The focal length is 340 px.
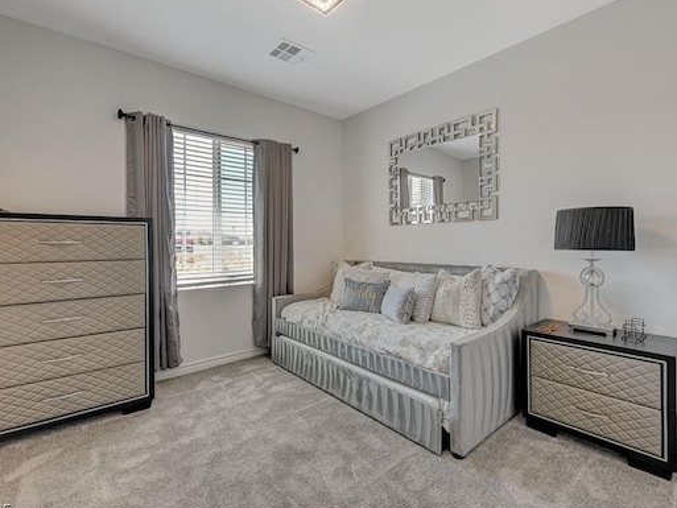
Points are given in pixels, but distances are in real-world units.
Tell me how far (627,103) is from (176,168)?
3490mm

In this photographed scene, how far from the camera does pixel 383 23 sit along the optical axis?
2365 mm

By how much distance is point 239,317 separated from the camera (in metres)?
3.57

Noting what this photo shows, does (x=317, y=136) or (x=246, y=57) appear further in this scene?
(x=317, y=136)

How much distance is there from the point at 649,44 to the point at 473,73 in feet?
3.96

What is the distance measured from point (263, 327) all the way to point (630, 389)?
2.98 m

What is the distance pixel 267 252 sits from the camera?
3591 millimetres

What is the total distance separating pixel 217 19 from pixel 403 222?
7.56 feet

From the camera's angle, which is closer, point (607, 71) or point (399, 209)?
point (607, 71)

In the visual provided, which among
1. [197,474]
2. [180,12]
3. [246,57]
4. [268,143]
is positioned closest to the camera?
[197,474]

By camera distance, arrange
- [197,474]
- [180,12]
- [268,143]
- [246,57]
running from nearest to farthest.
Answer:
[197,474] → [180,12] → [246,57] → [268,143]

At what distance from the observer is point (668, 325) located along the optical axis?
1949 millimetres

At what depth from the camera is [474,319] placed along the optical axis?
2429mm

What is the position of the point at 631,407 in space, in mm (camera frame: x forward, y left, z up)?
(1728, -1533, -799)

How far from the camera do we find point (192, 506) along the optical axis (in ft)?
5.34

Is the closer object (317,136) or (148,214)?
(148,214)

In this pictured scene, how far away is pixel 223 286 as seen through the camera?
3.46m

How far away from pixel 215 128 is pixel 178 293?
1.58 meters

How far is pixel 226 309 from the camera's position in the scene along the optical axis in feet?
11.5

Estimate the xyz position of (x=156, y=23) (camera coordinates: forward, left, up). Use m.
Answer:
(2.46, 1.27, 1.62)

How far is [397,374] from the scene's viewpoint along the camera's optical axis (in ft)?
7.37

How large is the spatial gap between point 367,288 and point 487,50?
7.19 feet

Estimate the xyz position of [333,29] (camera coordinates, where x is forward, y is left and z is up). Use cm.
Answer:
(246, 3, 163)
